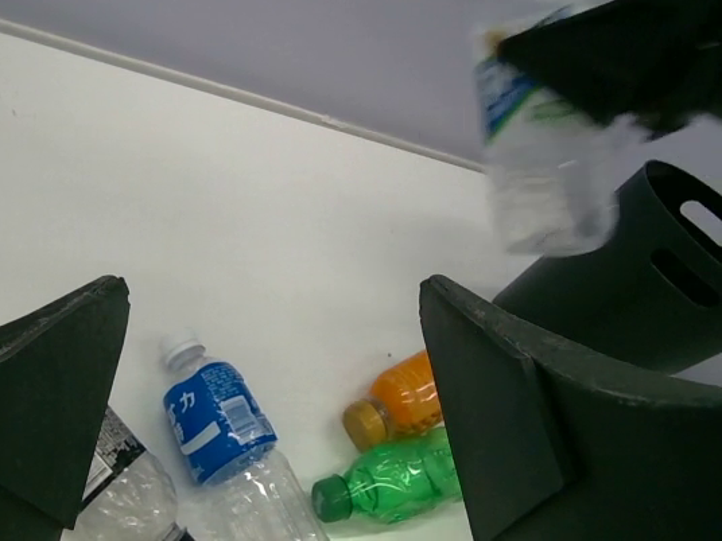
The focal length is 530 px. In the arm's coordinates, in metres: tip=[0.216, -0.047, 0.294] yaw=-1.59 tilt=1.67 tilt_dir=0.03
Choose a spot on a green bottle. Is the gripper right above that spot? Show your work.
Green bottle: pixel (400, 479)
Going straight down, the gripper lands at: (107, 528)
Error right in the image: about 0.215 m
Error up in the image: about 0.058 m
Image right, in the arm's axes = (cos(yaw), sin(yaw)) = (cos(-1.59), sin(-1.59)) = (-0.019, -1.000)
Image up, in the arm's axes = (-sin(yaw), cos(yaw)) = (1.000, -0.019)
Move = error right * image right + error up * image up = 0.215 * (-0.019, -1.000) + 0.058 * (1.000, -0.019) = (0.054, -0.216) m
New position = tip + move = (0.216, -0.047) + (0.054, -0.216) = (0.270, -0.263) m
Distance to move = sqrt(0.054^2 + (-0.216)^2) = 0.223 m
Lined up (within 0.02 m)? 0.223 >= 0.02, so no
